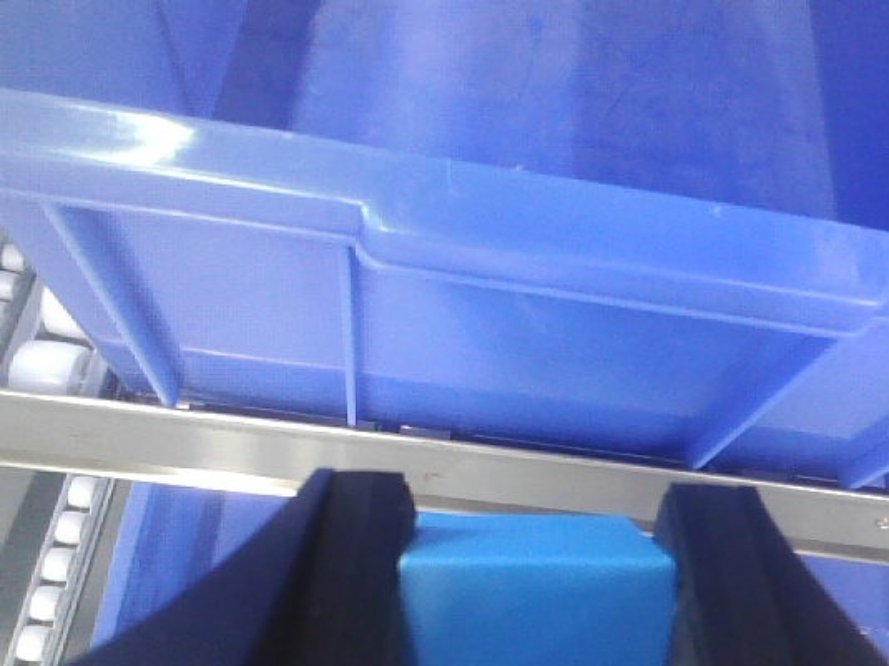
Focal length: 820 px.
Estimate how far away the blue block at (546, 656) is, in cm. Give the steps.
True span ≈ 3.1 cm
Edge pixels: (407, 655), (663, 657)
Apparent span = √((663 − 407)² + (657 − 655)²) = 256 px
Distance from the camera = focal length × true span ÷ apparent span = 820 × 3.1 ÷ 256 = 9.9 cm
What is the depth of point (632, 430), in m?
0.310
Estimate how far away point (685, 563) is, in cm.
9.6
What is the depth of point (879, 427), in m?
0.293
